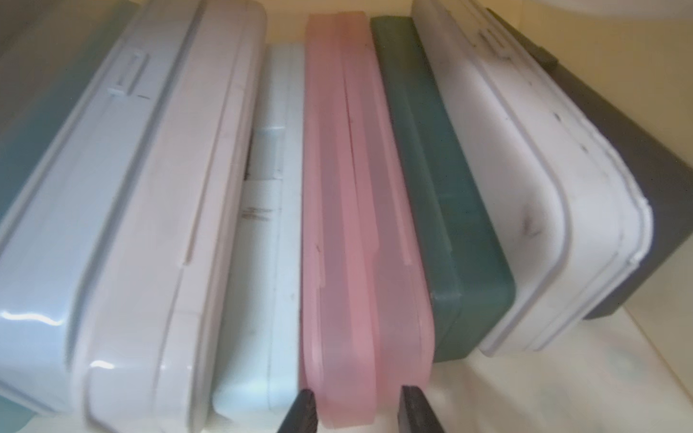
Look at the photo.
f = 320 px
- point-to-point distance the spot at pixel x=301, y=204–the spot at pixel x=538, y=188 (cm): 8.4
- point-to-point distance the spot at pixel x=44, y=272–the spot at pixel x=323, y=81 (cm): 12.8
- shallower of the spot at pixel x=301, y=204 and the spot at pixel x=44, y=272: spot at pixel x=44, y=272
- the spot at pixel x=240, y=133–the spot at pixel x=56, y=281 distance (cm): 7.1
